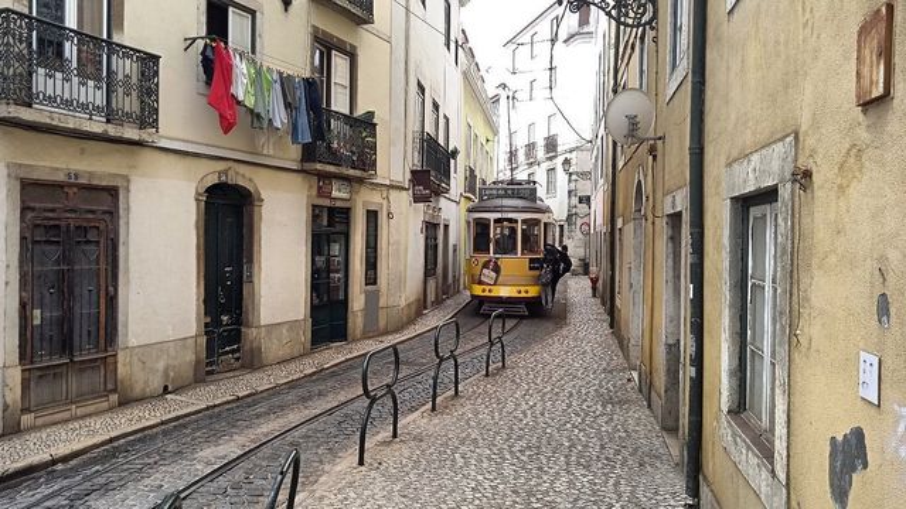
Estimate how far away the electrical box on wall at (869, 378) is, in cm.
232.0
